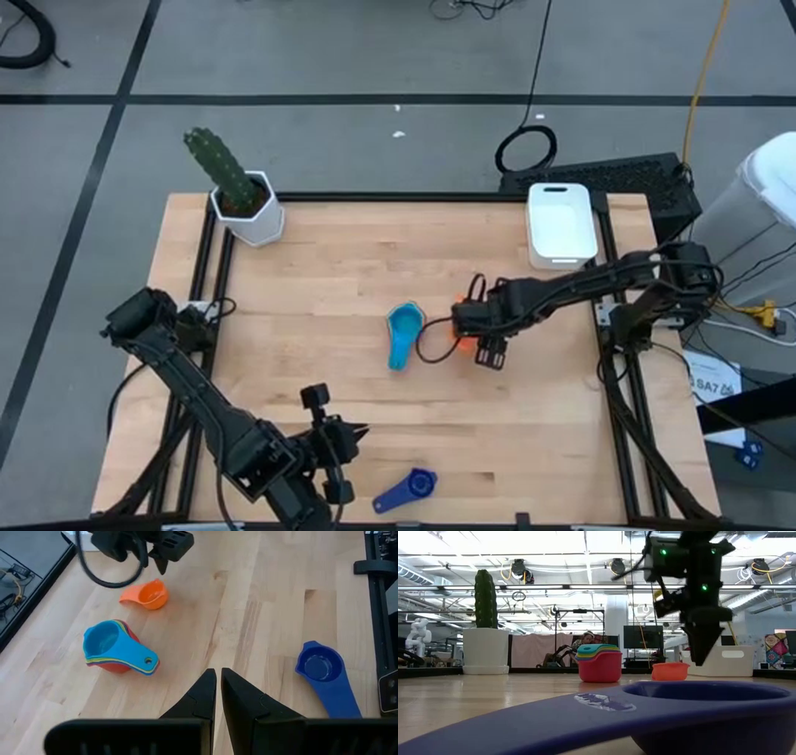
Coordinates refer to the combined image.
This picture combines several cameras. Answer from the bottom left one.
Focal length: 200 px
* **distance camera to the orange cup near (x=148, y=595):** 0.404 m.
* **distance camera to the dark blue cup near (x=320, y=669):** 0.269 m.
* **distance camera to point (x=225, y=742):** 0.263 m.
